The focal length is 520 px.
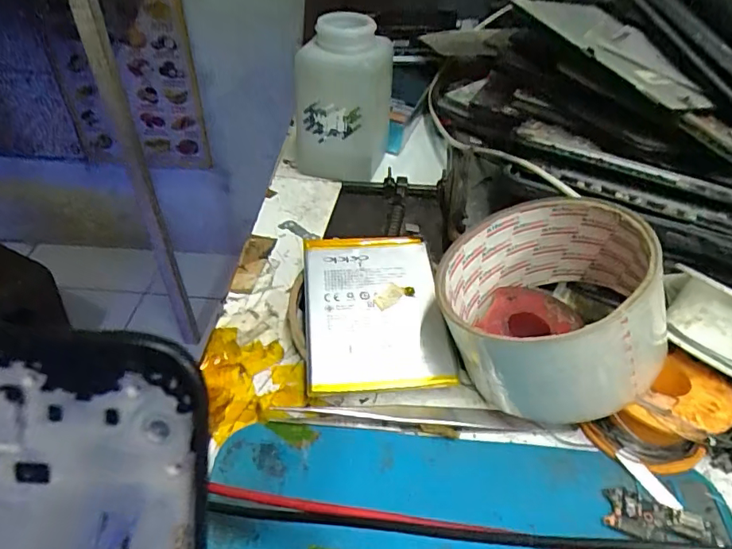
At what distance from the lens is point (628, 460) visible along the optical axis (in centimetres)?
20.8

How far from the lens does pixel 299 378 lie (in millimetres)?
233

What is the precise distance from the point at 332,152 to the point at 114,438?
0.297m

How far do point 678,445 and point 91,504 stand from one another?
0.704 feet

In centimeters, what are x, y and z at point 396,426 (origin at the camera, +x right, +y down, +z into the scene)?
(1.3, 6.3, 21.3)

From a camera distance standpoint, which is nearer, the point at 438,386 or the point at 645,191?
the point at 438,386

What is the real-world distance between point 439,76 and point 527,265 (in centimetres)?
20.3

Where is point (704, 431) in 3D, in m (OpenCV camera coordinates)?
(0.123, 0.057, 0.189)

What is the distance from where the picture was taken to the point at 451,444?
0.212 metres

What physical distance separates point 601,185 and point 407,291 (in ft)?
0.373

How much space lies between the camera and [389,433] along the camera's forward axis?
213mm

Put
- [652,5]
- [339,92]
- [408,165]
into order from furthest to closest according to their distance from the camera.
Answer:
[408,165] → [339,92] → [652,5]

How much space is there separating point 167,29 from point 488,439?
4.603 ft

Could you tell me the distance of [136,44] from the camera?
1369 mm

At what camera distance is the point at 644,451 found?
209 mm

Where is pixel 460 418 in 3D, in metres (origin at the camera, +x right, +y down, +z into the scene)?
(0.039, 0.060, 0.216)

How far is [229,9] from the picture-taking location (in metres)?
0.723

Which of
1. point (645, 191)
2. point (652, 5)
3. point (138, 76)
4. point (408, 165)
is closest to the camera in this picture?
point (645, 191)

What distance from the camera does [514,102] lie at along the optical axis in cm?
32.3

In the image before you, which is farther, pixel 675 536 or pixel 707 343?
pixel 707 343

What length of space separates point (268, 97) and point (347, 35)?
2.362 ft

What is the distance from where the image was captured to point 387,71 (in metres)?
0.317
